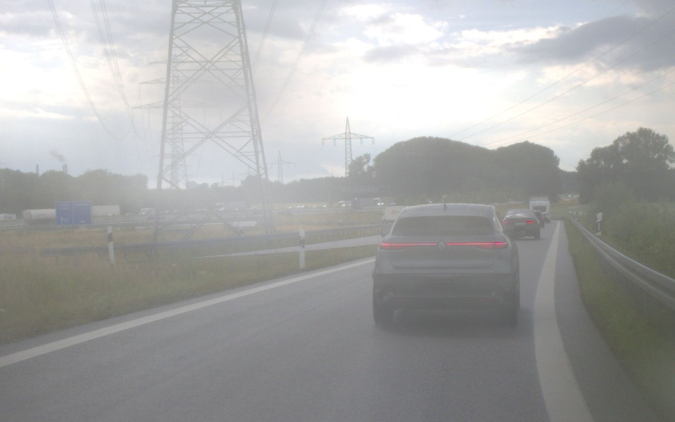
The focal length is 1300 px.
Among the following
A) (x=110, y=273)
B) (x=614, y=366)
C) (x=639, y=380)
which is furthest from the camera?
(x=110, y=273)

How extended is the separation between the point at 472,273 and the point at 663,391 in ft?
14.3

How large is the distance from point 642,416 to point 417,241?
561 centimetres

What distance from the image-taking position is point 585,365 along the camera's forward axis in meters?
12.5

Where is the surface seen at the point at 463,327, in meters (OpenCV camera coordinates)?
(1.43, 1.31, 14.72)

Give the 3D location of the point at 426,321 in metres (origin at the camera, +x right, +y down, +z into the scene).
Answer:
(1.02, 1.25, 14.75)

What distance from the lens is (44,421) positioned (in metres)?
8.90

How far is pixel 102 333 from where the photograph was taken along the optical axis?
14.9 meters

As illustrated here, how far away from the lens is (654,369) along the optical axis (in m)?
11.7

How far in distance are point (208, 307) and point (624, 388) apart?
9747 mm

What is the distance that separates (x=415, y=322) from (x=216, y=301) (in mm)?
6126

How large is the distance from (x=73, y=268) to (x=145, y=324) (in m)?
11.5

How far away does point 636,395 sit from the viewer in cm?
1027

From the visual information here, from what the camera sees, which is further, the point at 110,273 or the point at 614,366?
the point at 110,273

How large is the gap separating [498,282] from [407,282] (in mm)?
1036

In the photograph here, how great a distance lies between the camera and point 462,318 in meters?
14.7

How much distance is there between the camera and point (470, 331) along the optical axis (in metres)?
14.7

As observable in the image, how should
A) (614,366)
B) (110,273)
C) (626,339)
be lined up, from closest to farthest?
(614,366) → (626,339) → (110,273)

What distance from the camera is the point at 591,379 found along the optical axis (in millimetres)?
11268

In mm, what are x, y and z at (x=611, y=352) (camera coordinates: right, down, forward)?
(2775, 1423, 13127)

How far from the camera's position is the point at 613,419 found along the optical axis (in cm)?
926

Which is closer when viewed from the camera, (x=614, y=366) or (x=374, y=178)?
(x=614, y=366)

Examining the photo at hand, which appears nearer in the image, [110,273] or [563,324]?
[563,324]
